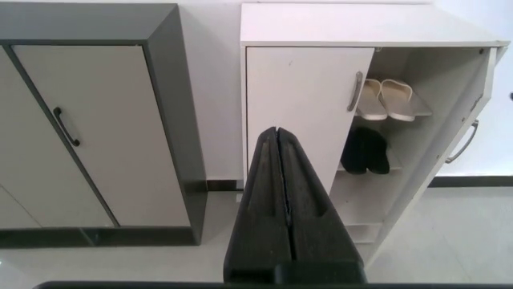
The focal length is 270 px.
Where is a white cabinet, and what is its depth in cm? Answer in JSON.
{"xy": [361, 23], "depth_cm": 51.3}
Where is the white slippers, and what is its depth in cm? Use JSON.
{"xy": [392, 95], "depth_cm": 64.4}
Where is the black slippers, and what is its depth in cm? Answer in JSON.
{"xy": [365, 152], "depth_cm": 76.7}
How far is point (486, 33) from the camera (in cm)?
47.9
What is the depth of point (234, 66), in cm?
73.9
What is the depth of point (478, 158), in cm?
101.9
